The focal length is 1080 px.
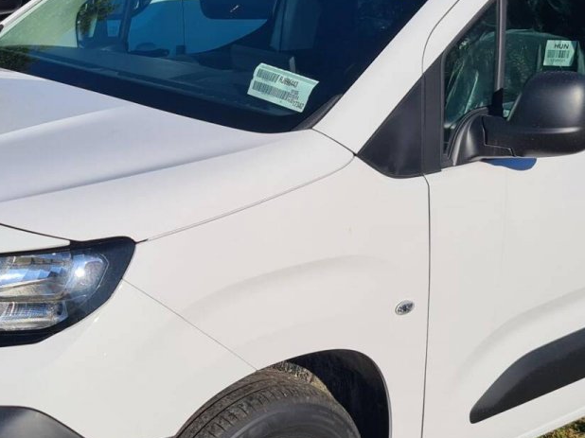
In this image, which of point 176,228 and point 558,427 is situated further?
point 558,427

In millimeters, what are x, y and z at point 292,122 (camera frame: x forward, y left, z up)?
(2661, -1, 237)

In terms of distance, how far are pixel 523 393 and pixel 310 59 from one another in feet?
3.79

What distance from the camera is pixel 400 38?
2774 millimetres

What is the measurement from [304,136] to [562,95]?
675mm

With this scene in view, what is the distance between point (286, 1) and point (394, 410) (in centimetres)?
123

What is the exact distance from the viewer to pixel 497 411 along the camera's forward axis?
3097 mm

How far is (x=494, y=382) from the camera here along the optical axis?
3058 mm

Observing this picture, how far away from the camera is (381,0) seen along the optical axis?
2966mm

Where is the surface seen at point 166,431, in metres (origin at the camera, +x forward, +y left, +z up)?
(2.30, 0.27, -0.46)

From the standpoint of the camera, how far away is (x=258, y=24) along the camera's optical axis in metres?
3.17

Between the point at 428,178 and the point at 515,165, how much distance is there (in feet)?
1.07

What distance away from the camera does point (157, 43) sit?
10.7ft

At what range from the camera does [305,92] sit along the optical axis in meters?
2.76

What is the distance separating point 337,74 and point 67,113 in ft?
2.31

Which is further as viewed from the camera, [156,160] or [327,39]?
[327,39]

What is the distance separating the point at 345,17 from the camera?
117 inches

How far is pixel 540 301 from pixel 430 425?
0.52 metres

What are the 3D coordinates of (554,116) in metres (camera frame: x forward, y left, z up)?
(2.72, -0.65, 0.26)

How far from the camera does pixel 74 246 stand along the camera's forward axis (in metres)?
2.19
